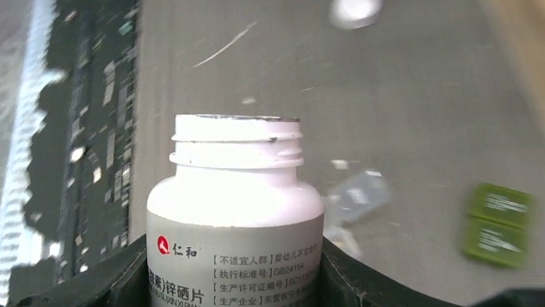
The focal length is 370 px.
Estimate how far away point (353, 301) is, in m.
0.075
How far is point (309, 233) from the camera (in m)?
0.093
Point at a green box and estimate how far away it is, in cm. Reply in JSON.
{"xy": [493, 242], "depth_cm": 26.1}
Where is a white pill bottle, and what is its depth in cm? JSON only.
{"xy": [235, 223], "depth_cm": 8.3}
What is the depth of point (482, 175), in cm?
30.3
